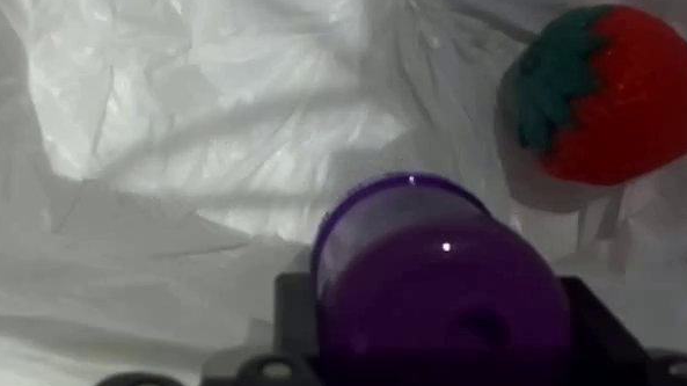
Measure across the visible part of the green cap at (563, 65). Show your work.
Real span ≈ 3.8 cm
Edge pixels: (517, 135), (604, 6)
Apparent span = √((604 - 517)² + (135 - 6)²) = 156 px
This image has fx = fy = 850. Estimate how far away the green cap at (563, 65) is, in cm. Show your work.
Depth = focal length · real span / apparent span = 850 · 3.8 / 156 = 20.7 cm
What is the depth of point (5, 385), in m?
0.265
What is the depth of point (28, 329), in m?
0.196
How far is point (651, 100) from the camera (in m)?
0.205
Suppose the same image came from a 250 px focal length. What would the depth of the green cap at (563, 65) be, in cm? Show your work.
Depth = focal length · real span / apparent span = 250 · 3.8 / 156 = 6.1 cm
